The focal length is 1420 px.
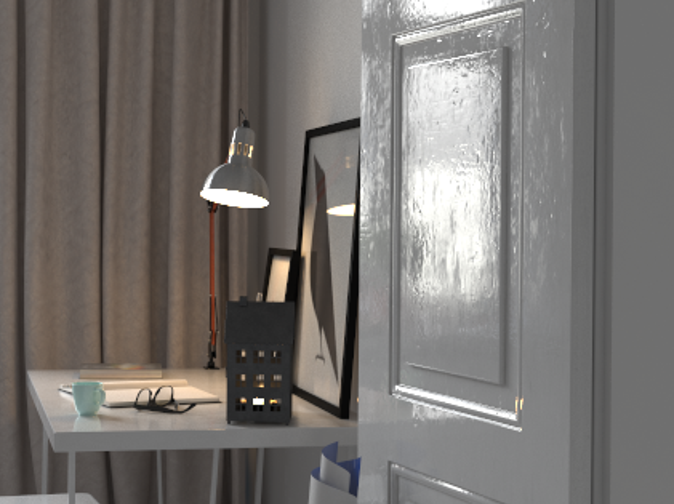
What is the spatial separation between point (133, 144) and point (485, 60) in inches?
77.2

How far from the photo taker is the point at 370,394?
8.15 ft

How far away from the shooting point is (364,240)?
98.6 inches

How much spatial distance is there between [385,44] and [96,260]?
1658 mm

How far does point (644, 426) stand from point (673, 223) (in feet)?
0.90

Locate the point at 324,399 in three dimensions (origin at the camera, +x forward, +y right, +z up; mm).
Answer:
(3046, -29, -314)

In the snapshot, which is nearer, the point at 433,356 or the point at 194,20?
the point at 433,356

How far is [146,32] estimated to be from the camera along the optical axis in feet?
12.8

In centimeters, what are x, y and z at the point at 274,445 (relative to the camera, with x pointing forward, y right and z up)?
(274, -12, -37)

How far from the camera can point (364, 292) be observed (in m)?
2.51

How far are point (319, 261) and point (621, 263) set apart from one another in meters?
1.31

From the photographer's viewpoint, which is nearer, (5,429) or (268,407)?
(268,407)

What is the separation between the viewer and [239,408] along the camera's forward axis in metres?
2.89

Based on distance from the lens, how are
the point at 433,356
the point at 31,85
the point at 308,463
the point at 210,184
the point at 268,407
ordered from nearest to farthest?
1. the point at 433,356
2. the point at 268,407
3. the point at 210,184
4. the point at 308,463
5. the point at 31,85

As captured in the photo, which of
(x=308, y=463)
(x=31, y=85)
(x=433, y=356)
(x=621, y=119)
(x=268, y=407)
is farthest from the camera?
(x=31, y=85)

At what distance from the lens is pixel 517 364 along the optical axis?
2046 mm

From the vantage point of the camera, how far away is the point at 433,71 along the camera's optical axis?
7.45 ft

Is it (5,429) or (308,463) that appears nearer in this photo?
(308,463)

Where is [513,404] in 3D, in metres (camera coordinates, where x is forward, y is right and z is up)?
(2.07, 0.25, -0.22)

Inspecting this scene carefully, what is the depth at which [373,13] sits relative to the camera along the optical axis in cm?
247

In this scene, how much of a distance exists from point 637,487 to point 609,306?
0.80ft

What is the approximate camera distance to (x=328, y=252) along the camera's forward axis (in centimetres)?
310

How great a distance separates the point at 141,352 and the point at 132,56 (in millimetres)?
827
